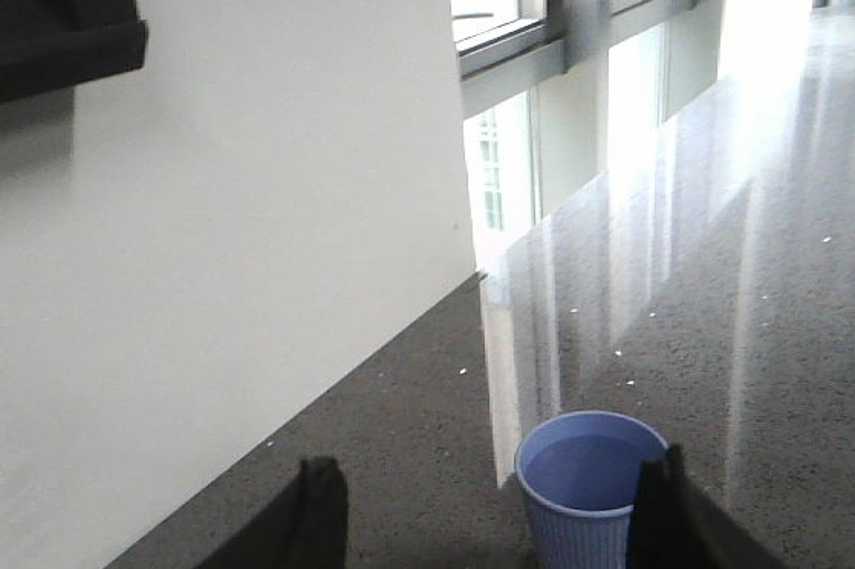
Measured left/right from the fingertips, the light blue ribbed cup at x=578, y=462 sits 0.055 m to the right.
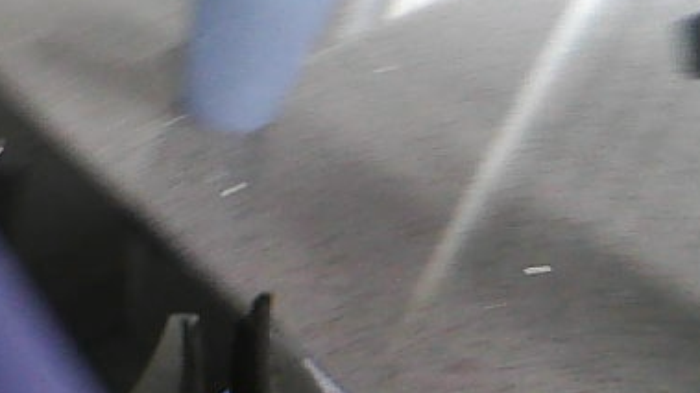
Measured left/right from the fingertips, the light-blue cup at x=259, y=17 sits 0.021 m to the right.
